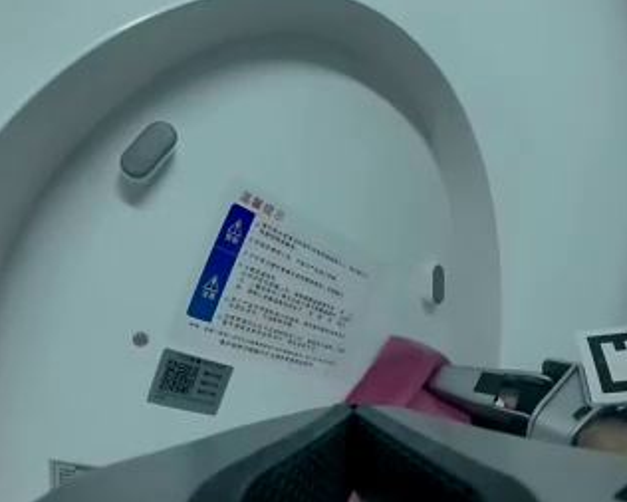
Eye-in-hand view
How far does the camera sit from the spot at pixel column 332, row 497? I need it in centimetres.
8.7 centimetres.

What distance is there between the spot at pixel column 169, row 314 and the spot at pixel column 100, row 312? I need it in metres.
0.042 metres.

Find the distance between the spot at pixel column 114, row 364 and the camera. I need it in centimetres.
16.5 centimetres.

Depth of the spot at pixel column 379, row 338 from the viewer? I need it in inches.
10.4 inches.

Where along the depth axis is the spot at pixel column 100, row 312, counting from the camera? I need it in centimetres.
16.0 centimetres.

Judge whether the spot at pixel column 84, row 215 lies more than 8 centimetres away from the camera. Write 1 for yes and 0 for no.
1

